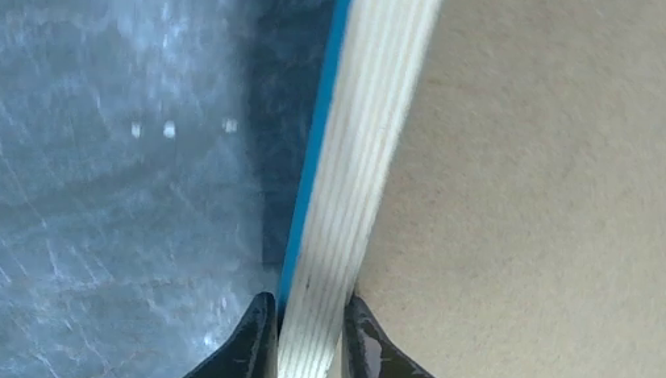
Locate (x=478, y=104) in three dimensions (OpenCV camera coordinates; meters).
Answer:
(0.033, -0.019, 0.132)

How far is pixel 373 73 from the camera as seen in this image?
12.2 cm

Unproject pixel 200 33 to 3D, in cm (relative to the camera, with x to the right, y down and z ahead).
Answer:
(-2.7, -3.1, 11.8)

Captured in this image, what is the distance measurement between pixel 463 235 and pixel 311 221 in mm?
42

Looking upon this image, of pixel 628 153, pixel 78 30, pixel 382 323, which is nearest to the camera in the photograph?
pixel 78 30

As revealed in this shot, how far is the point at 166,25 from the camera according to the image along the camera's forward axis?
116 millimetres

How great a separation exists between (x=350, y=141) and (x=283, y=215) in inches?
1.07

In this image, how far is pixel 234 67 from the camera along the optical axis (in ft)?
0.40

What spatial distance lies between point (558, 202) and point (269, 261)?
0.08 metres

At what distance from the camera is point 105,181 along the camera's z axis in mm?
135

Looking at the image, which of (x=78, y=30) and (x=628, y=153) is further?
(x=628, y=153)

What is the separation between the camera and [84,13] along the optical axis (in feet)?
0.37

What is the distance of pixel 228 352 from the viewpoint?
3.90 inches

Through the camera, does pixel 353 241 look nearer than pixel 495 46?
No

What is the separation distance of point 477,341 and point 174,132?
107 mm

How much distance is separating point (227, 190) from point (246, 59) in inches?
1.30

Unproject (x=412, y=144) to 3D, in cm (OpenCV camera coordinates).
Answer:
(1.9, -1.0, 13.6)

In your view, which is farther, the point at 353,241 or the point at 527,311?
the point at 527,311

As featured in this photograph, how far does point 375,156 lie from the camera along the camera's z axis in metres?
0.13

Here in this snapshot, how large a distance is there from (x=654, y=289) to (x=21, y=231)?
174 millimetres

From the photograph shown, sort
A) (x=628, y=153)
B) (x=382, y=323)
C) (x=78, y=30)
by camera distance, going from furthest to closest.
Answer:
(x=382, y=323) > (x=628, y=153) > (x=78, y=30)

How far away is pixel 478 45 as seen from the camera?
0.408ft

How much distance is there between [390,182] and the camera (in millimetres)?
141
